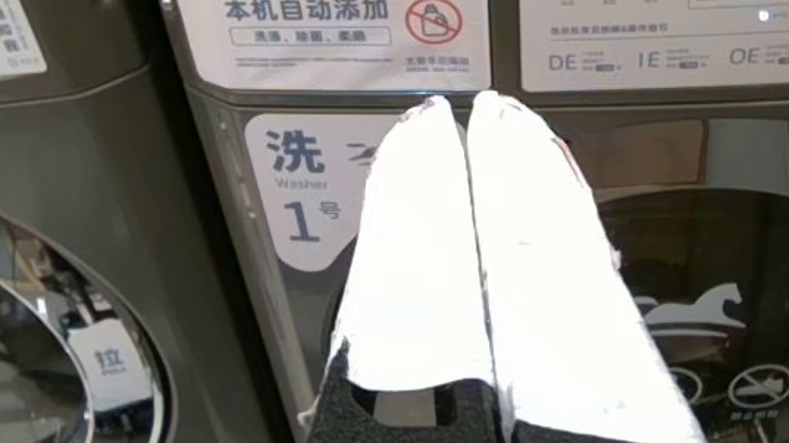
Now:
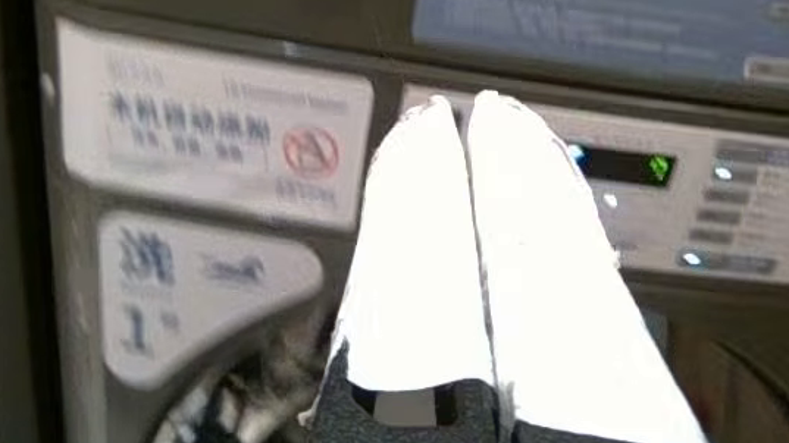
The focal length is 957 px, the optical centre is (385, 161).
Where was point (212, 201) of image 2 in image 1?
[344, 89]
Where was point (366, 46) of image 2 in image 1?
out of view
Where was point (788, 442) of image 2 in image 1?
out of view
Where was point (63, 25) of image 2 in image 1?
out of view
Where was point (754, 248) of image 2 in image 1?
out of view
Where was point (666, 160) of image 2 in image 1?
out of view
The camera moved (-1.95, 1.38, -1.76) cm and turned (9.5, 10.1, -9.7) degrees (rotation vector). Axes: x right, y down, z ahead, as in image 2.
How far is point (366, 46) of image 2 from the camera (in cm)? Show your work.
Match in image 1: out of view, so can't triangulate
Estimated depth: about 52.9 cm
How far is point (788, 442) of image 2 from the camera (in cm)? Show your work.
Match in image 1: out of view, so can't triangulate
Estimated depth: about 70.1 cm
